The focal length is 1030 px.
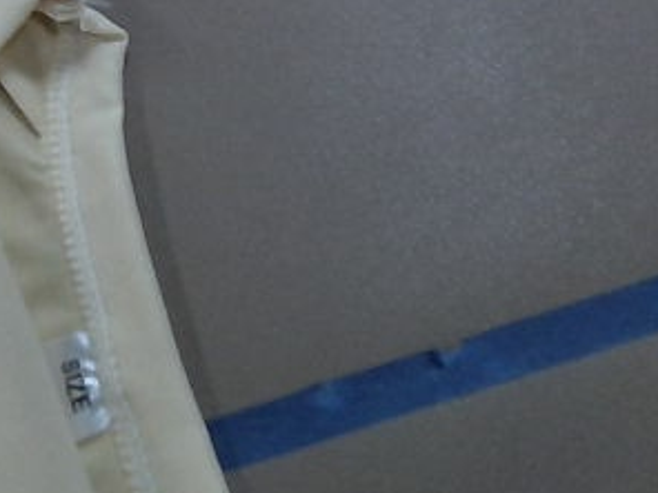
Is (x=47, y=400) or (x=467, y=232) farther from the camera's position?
(x=467, y=232)

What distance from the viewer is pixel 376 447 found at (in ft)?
0.601

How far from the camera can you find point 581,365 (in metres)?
0.187

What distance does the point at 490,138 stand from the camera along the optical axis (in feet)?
0.684

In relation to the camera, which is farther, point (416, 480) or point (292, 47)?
point (292, 47)

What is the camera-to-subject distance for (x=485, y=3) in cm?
22.2

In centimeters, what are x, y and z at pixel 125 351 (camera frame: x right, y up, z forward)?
(-3.7, -1.9, 18.8)

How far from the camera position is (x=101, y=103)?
0.212 m

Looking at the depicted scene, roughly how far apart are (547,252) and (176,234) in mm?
72

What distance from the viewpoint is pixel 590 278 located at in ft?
0.638

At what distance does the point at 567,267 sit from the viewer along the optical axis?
7.70 inches

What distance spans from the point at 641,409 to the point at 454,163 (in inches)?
2.29

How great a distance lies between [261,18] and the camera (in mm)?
224

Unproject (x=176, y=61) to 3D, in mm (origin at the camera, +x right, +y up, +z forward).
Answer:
(-33, 41, 221)

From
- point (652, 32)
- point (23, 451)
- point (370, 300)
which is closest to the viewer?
point (23, 451)

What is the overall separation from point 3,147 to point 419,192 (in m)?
0.087

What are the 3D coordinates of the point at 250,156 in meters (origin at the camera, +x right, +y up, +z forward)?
(-0.016, 0.019, 0.210)

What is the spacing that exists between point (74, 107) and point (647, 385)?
12.4 centimetres

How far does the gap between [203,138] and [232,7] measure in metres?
0.034

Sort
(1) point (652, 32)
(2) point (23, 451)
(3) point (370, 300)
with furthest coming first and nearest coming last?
(1) point (652, 32)
(3) point (370, 300)
(2) point (23, 451)

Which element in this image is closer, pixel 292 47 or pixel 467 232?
pixel 467 232

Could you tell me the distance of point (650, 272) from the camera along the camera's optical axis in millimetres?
194

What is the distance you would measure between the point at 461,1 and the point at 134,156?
0.078 meters
